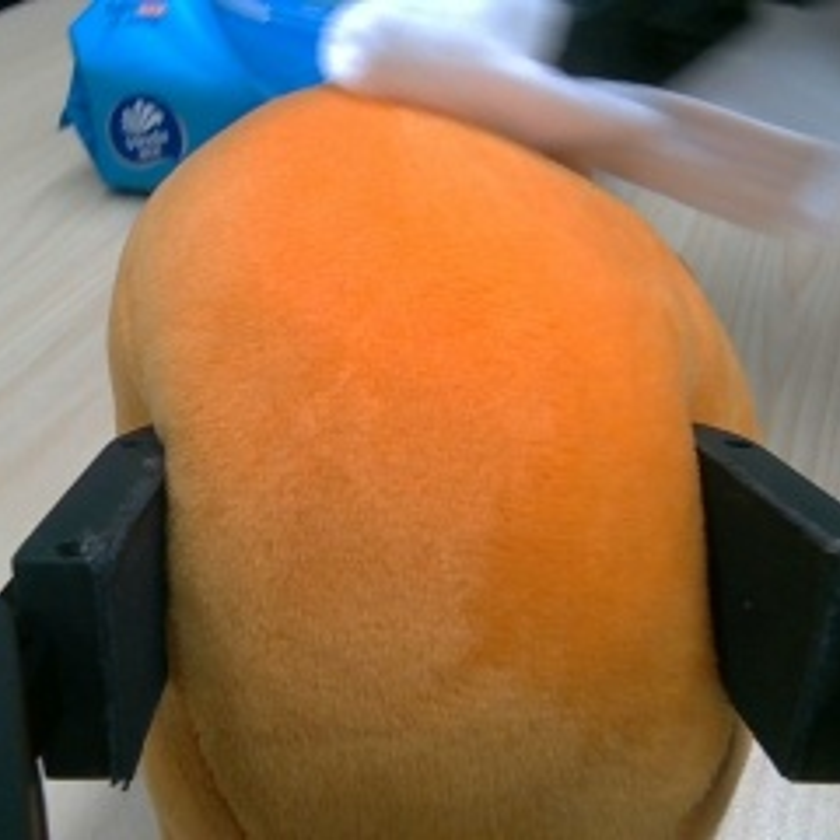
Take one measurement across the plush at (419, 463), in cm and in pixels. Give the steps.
Actual size: about 6.0 cm
Opposite edges: (166, 463), (694, 463)
Apparent size = 694 - 166 = 528 px
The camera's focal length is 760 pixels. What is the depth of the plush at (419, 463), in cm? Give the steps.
Distance = focal length * actual size / apparent size = 760 * 6.0 / 528 = 8.6 cm
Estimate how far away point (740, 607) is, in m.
0.081
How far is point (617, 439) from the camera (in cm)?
8.1
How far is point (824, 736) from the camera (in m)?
0.072
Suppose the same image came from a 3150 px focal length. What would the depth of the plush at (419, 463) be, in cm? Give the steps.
Distance = focal length * actual size / apparent size = 3150 * 6.0 / 528 = 35.8 cm
